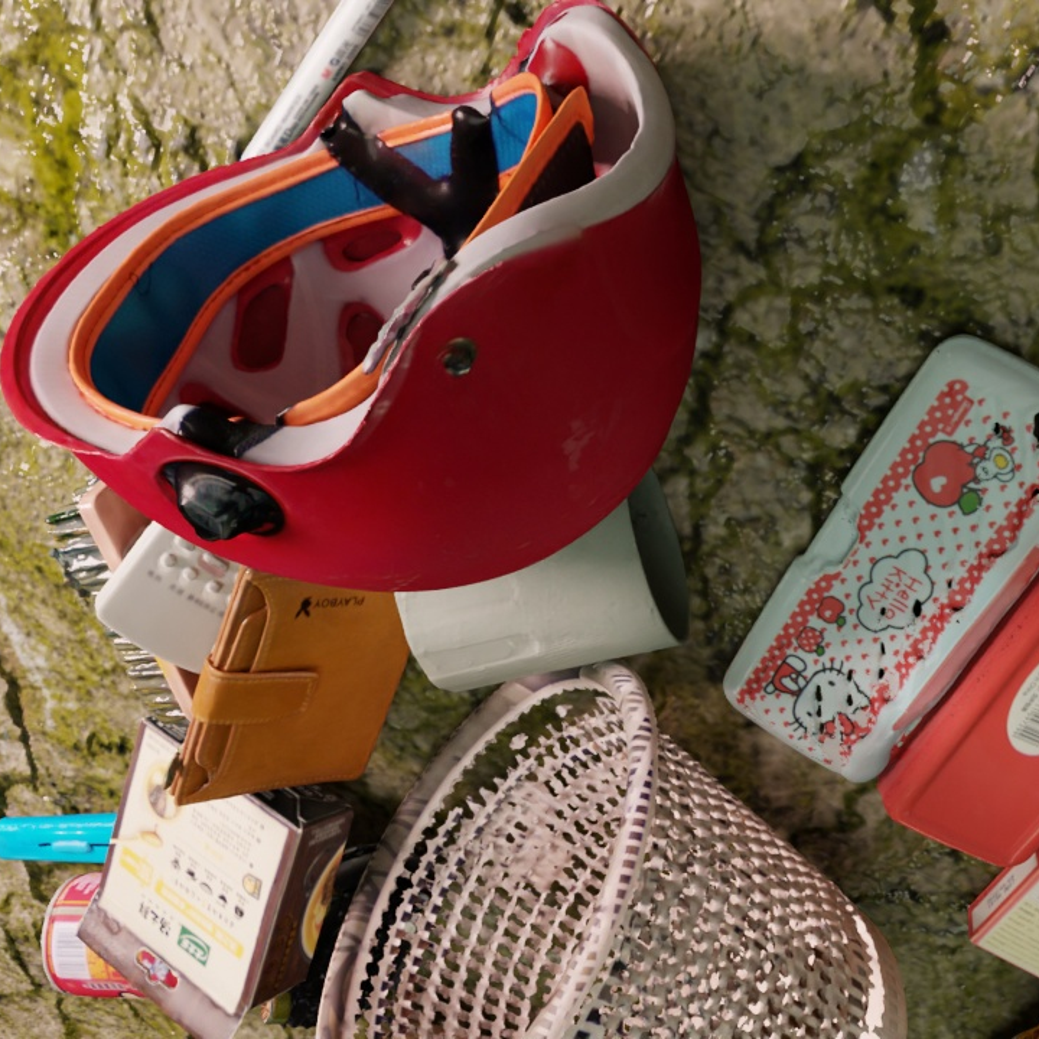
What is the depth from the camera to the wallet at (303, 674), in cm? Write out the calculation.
Edge pixels: (192, 691), (397, 690)
True size across the line of sight: about 9.2 cm
Apparent size = sqrt((397 - 192)^2 + (691 - 690)^2) = 205 px
Focal length: about 1320 px
Depth = focal length * true size / apparent size = 1320 * 9.2 / 205 = 59.2 cm
